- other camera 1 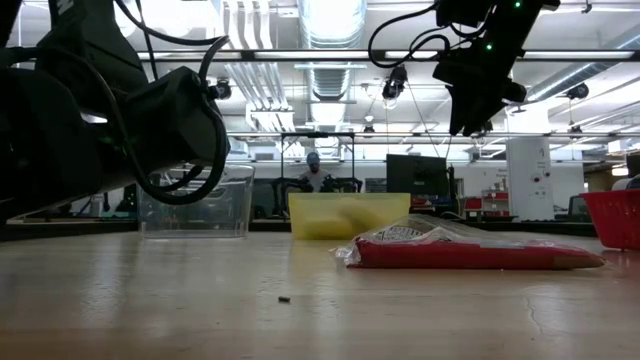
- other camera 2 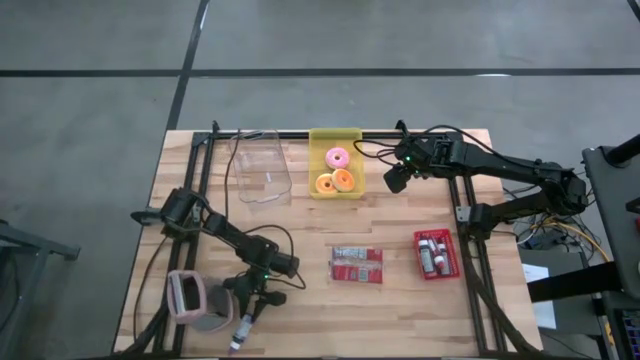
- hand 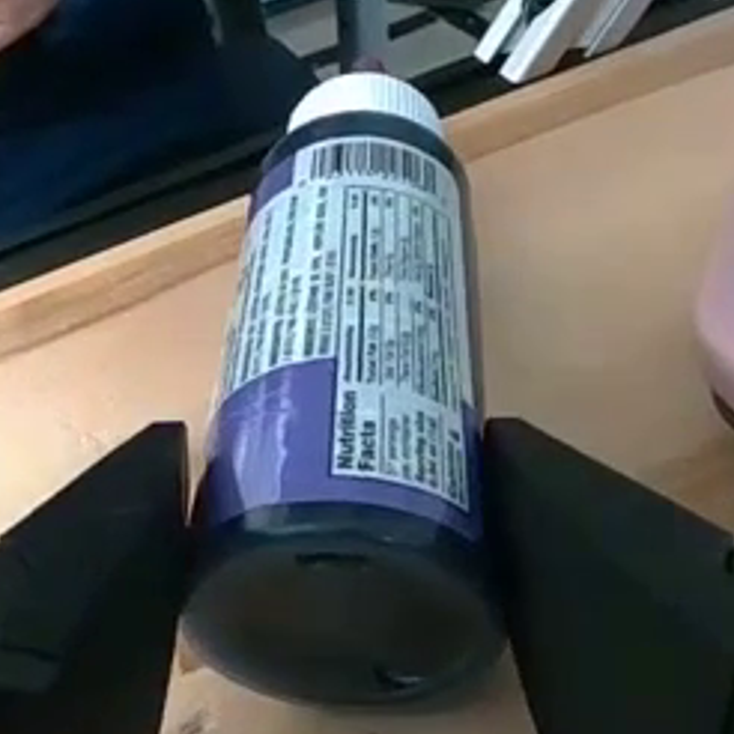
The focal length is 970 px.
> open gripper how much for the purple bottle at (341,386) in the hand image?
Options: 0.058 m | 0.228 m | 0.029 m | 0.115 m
0.029 m
